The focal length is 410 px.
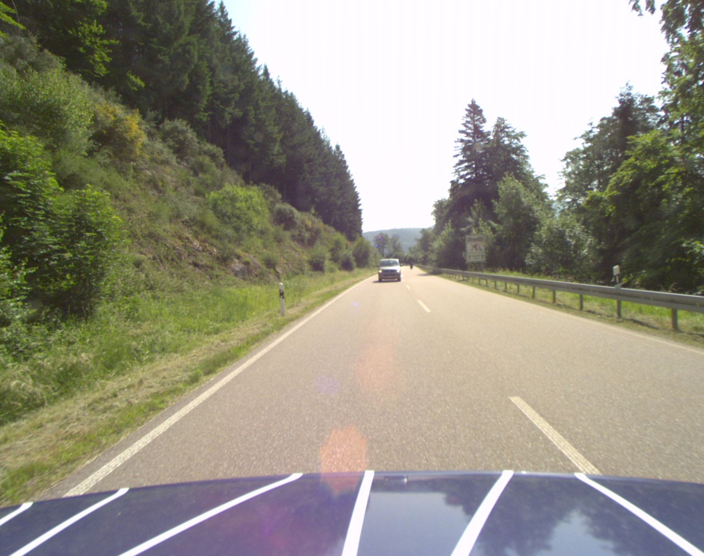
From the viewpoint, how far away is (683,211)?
17407 millimetres

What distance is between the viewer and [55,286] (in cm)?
880

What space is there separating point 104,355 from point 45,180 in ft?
11.9

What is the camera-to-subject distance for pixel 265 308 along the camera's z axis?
18.2 m

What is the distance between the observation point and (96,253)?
9069 mm

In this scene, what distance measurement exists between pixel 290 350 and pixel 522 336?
4871 millimetres

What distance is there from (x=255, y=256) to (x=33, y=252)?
21.1m

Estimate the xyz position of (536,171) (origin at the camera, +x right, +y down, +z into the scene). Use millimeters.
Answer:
(33768, -19294, 72253)

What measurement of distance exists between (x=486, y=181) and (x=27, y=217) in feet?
199

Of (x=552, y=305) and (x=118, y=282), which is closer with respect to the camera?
(x=118, y=282)

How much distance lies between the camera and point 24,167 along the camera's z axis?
823cm

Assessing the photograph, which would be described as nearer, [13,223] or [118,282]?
[13,223]

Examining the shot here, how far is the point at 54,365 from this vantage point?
711cm

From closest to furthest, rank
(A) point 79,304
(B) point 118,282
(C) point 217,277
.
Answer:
(A) point 79,304 → (B) point 118,282 → (C) point 217,277

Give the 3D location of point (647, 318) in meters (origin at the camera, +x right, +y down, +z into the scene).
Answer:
(8.50, 1.15, 11.36)

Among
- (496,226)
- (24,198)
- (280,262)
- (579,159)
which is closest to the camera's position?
(24,198)

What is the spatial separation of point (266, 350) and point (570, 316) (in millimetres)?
8525

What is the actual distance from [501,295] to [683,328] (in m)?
8.87

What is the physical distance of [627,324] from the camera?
9.30 meters

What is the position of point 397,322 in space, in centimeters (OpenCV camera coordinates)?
(130, 122, 1133)

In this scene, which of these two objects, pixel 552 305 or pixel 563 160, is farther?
pixel 563 160

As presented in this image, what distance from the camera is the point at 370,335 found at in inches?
374

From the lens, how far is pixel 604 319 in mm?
10466
